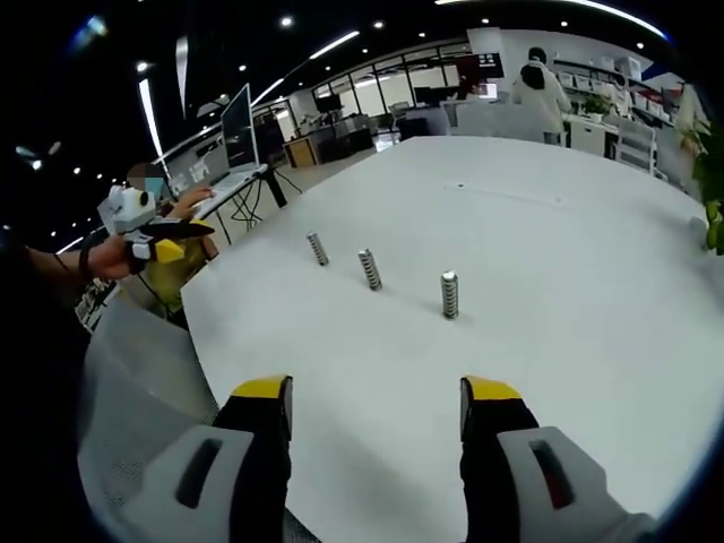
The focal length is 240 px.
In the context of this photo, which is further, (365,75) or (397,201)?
(365,75)

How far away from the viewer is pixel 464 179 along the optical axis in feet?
1.672

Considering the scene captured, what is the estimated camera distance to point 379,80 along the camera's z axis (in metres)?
4.423

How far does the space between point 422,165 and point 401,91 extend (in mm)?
5661

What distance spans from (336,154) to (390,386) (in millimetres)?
5272

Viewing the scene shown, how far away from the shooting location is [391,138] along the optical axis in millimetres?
4660

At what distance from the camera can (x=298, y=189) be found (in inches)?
134.36

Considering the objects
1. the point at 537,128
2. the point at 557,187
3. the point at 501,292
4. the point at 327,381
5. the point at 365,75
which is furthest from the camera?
the point at 365,75

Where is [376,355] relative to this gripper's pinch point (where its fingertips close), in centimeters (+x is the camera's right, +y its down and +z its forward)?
(0.0, 1.8, 10.8)

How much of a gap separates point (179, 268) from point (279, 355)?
3.251ft

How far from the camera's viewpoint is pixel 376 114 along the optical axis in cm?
489.9

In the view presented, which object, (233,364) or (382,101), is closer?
(233,364)

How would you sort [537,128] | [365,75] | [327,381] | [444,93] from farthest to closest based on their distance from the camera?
[365,75], [444,93], [537,128], [327,381]

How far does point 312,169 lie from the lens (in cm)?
461.1

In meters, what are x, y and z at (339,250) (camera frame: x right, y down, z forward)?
(-0.054, -0.044, 0.401)

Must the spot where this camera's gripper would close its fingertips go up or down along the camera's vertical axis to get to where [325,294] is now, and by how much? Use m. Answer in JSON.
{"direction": "up", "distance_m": 0.037}

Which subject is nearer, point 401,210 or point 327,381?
point 327,381

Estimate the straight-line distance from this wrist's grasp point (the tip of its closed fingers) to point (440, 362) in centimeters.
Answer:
10.4

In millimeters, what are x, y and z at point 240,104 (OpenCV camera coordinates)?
(-356, -466, 449)

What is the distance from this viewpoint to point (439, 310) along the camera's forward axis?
25.5 centimetres

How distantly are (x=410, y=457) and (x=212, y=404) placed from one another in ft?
1.049

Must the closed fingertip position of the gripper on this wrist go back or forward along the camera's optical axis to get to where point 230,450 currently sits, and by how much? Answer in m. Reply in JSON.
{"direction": "back", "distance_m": 0.078}

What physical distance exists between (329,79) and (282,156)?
2.459m

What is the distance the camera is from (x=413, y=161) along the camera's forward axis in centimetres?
70.9

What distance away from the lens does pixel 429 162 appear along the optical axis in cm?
66.5

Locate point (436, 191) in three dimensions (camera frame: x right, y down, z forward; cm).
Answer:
(13.9, -18.5, 48.6)

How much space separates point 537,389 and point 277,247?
1.643ft
